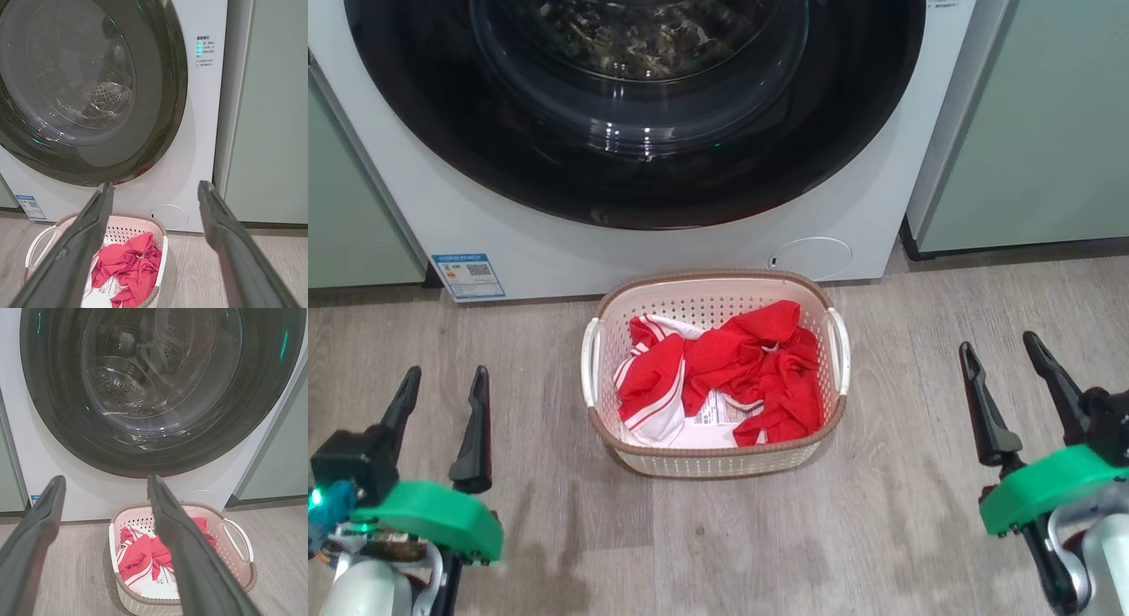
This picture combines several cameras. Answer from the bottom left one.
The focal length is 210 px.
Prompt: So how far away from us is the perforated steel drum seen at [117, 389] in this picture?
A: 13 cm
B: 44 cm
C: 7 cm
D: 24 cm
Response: B

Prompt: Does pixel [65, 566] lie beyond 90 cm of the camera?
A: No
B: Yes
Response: A

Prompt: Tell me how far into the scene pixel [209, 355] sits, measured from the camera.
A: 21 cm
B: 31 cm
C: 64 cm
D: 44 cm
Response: D

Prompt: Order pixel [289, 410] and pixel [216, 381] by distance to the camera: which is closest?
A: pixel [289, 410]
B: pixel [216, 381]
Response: B

